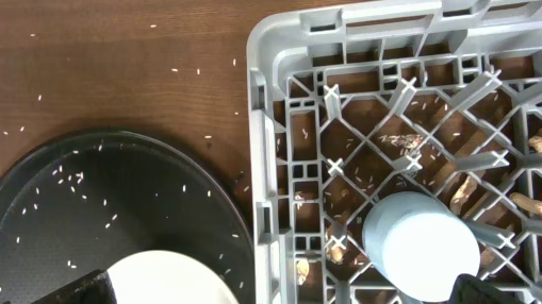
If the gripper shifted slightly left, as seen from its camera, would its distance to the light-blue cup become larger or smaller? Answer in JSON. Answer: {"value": "larger"}
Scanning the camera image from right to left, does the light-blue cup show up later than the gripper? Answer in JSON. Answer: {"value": "no"}
